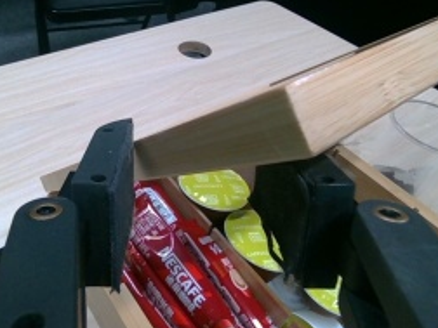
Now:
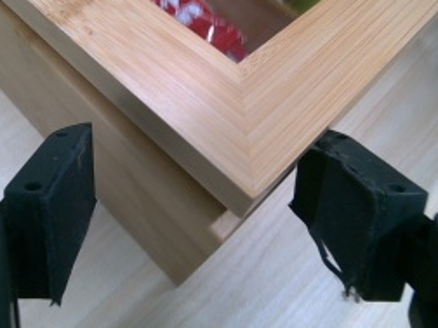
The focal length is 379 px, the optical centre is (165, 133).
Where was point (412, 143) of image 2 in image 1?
out of view
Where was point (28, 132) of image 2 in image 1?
out of view
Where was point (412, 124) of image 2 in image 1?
out of view
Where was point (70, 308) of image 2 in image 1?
out of view
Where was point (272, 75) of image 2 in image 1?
out of view
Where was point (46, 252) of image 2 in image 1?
on the gripper
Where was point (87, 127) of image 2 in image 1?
on the gripper
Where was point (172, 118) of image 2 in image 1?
out of view
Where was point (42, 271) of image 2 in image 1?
on the gripper
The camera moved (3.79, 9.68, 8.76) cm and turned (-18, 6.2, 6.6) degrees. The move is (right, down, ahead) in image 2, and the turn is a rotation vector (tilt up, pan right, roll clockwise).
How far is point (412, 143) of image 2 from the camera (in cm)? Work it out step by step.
Same point in image 1: out of view, so can't triangulate
Depth by eye: about 20.4 cm
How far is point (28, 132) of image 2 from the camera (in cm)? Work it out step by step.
Same point in image 1: out of view, so can't triangulate
Depth by eye: about 18.2 cm
